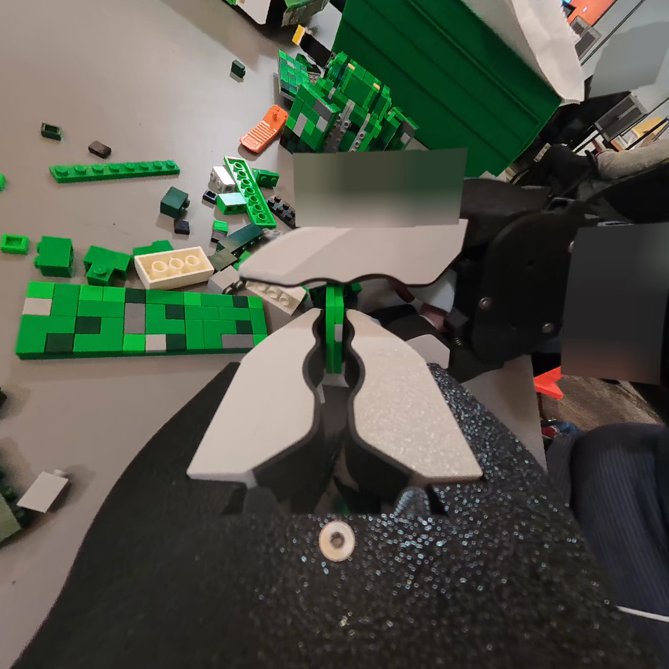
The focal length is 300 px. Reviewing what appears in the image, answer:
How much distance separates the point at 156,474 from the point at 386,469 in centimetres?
5.0

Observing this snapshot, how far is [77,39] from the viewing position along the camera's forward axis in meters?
0.20

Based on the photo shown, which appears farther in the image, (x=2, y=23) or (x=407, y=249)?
(x=2, y=23)

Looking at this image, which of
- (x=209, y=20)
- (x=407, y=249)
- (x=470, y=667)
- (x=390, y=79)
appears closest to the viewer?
(x=470, y=667)

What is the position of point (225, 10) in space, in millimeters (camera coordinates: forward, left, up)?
(331, 122, 362)

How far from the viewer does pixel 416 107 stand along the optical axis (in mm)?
403

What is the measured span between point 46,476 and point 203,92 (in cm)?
28.7

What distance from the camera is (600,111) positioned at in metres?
2.98

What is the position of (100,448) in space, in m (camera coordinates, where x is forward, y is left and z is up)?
(0.112, 0.088, -0.043)

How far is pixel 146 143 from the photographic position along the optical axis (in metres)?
0.19

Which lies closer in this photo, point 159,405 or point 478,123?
point 159,405

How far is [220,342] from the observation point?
14.7 centimetres

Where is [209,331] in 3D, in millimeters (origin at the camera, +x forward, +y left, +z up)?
(147, 62, 1)

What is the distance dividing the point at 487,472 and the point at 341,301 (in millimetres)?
76

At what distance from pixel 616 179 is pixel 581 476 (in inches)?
74.99

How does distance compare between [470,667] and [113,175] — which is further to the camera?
[113,175]

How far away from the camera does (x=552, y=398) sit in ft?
5.45

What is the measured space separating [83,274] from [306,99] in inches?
8.08

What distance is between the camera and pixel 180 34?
0.27 metres

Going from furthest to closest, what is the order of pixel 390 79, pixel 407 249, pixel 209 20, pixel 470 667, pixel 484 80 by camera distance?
pixel 390 79
pixel 484 80
pixel 209 20
pixel 407 249
pixel 470 667

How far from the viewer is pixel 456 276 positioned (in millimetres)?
145

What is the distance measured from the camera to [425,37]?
0.35 meters
